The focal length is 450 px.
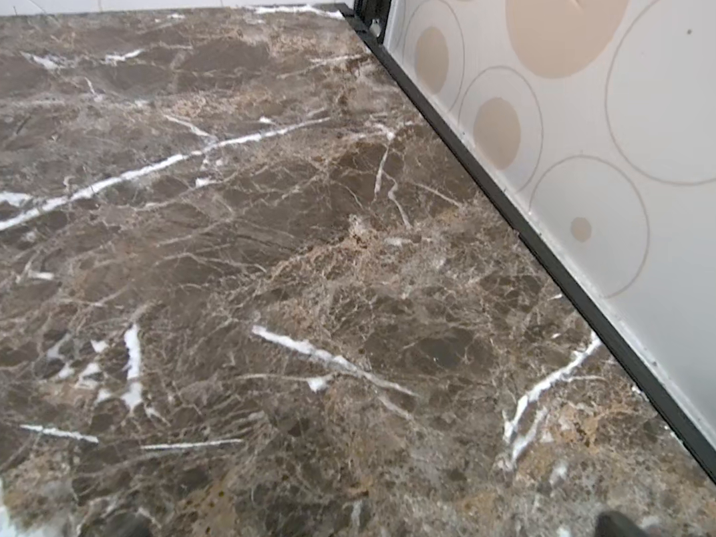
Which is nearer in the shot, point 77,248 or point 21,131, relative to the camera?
point 77,248

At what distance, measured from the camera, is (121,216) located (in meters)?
0.251

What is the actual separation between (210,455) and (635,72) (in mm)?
315

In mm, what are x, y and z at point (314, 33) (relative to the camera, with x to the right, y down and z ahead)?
(-37, -194, 403)

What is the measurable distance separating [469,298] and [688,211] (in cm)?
14.7

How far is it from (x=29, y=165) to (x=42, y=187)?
0.020 m

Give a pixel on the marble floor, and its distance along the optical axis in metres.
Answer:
[216, 232], 0.255 metres

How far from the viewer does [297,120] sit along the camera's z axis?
0.327 m

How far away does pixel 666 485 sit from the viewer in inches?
8.16

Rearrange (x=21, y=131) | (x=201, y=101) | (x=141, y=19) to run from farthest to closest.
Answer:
(x=141, y=19), (x=201, y=101), (x=21, y=131)

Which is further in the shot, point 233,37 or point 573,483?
point 233,37

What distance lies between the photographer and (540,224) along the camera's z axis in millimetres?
374

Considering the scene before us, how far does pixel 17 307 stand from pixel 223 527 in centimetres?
13.5

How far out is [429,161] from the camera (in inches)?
12.66

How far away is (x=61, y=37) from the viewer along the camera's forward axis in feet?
1.116

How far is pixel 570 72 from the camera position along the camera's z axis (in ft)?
1.049

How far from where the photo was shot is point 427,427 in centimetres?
20.6

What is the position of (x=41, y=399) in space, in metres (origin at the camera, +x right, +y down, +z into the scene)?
(-0.130, 0.051, 0.189)
